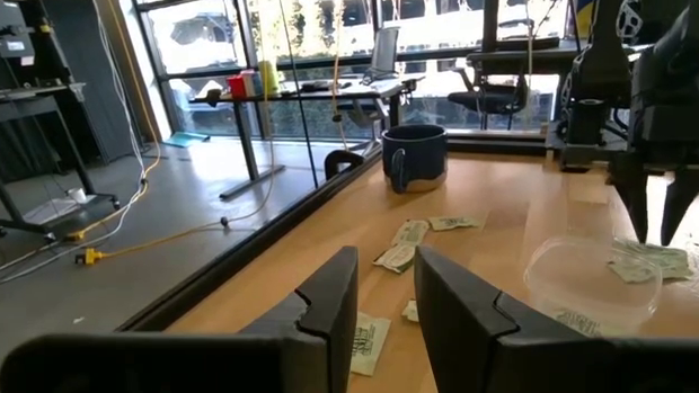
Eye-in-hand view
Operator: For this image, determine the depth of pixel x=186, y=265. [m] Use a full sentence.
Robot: Relative to the camera, pixel x=186, y=265 sits at a depth of 2.16 meters.
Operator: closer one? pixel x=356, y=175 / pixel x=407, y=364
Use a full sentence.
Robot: Of pixel x=356, y=175 and pixel x=407, y=364, the one in front from the camera's view is pixel x=407, y=364.
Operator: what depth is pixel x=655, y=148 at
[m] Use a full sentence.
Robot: The distance from the camera to pixel x=655, y=148 is 0.36 meters.
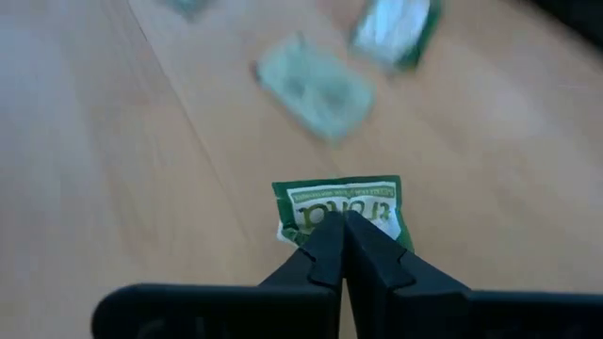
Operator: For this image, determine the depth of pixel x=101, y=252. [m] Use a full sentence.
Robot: Relative to the camera, pixel x=101, y=252 sits at a depth of 0.13 meters.
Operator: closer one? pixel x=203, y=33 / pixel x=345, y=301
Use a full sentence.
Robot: Of pixel x=203, y=33 and pixel x=345, y=301, the one in front from the camera's view is pixel x=345, y=301.
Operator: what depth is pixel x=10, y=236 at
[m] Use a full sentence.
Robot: The distance from the camera to pixel x=10, y=236 is 0.14 meters.
